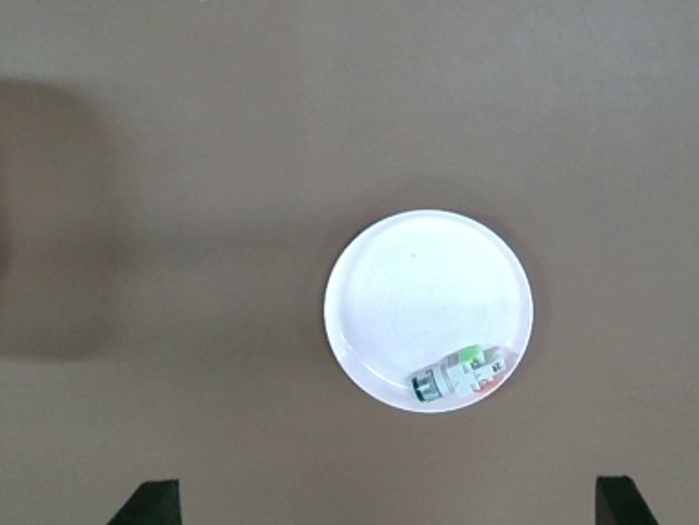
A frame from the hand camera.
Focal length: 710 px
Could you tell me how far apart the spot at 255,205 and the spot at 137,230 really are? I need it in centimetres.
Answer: 11.2 centimetres
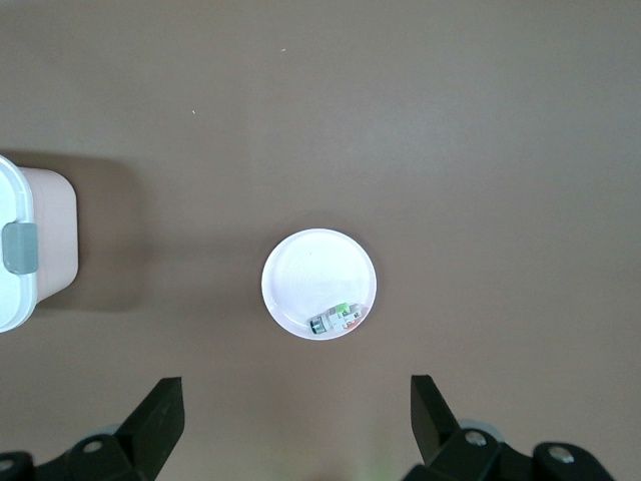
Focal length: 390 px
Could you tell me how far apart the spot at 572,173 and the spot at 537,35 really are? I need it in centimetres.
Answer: 21.7 centimetres
